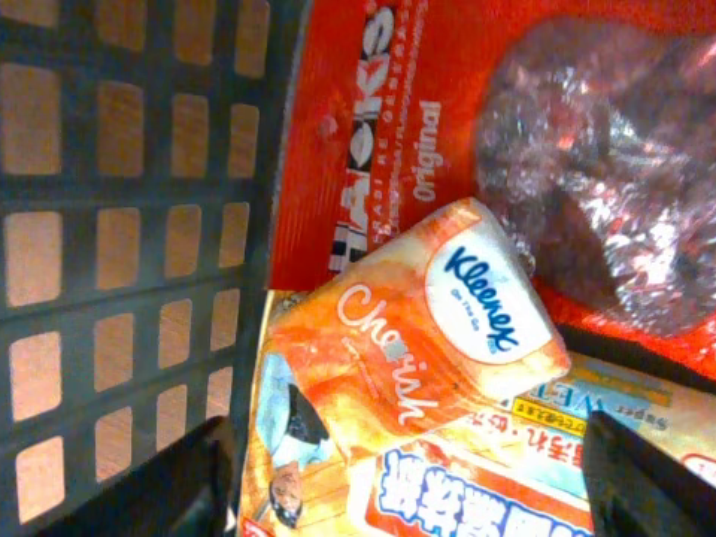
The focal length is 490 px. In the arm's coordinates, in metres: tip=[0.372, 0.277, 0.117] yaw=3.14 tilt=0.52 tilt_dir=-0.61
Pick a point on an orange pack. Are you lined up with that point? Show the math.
Orange pack: pixel (421, 337)
Spot straight below the gripper: (474, 369)
Error right in the image: about -0.015 m
Error up in the image: about 0.007 m
Image right, in the arm's axes = (cos(yaw), sin(yaw)) = (cos(3.14), sin(3.14)) = (-1.000, 0.002)
Image up, in the arm's axes = (-sin(yaw), cos(yaw)) = (-0.002, -1.000)
Move = error right * image right + error up * image up = -0.015 * (-1.000, 0.002) + 0.007 * (-0.002, -1.000) = (0.015, -0.007) m
New position = tip + move = (0.372, 0.277) + (0.015, -0.007) = (0.387, 0.270) m
Distance to move = sqrt(0.015^2 + (-0.007)^2) = 0.017 m
Lined up (within 0.02 m)? 0.017 < 0.02, so yes
